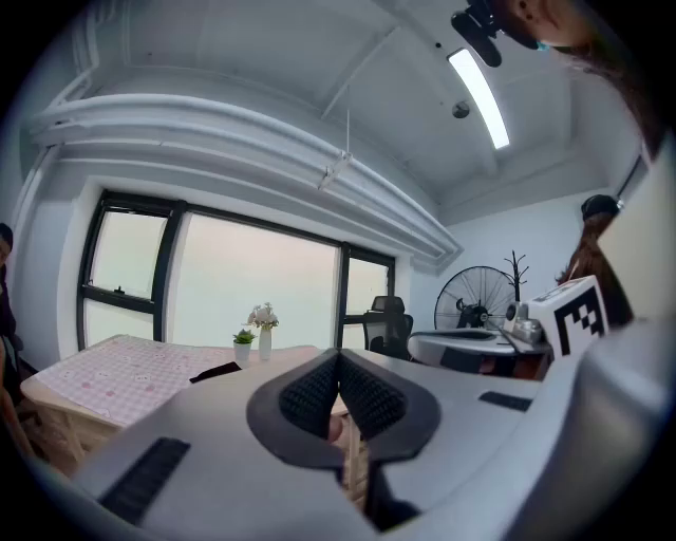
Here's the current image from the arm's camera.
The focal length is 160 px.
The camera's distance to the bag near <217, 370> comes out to 53 cm.
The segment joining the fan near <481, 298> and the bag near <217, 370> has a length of 180 cm.
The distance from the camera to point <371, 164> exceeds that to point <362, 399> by 182 cm.
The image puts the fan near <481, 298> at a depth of 105 cm.
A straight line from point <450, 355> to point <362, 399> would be 10 cm long.
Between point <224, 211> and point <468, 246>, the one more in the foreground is point <224, 211>.
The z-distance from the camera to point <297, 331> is 155 cm.
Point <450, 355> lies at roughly 12 cm from the camera.
